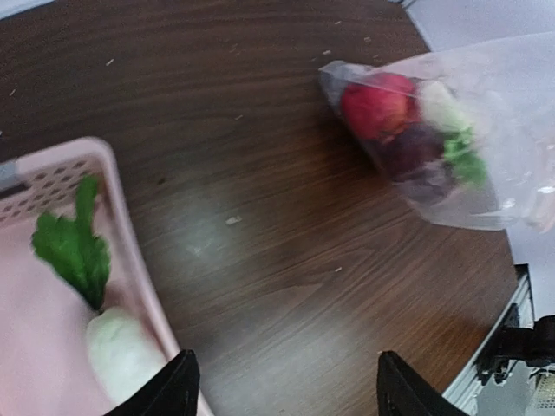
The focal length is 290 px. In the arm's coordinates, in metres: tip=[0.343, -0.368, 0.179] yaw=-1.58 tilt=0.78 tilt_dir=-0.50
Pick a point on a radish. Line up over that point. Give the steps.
Radish: pixel (126, 357)
Going straight down, the gripper lands at: (206, 318)
Offset right in the picture ≈ -0.067 m
Offset up in the picture ≈ -0.026 m
Picture right, in the arm's axes = (cos(yaw), sin(yaw)) = (cos(-1.58), sin(-1.58)) = (-0.009, -1.000)
Picture up, in the arm's axes = (-sin(yaw), cos(yaw)) = (1.000, -0.009)
Move = offset right × picture right + offset up × picture up = -0.067 × (-0.009, -1.000) + (-0.026) × (1.000, -0.009) = (-0.025, 0.067) m
Goal = tip + move = (0.343, -0.368) + (-0.025, 0.067) = (0.318, -0.301) m
Distance to move = √((-0.025)² + 0.067²) = 0.072 m
Lined up already (within 0.02 m)? 0.072 ≥ 0.02, so no
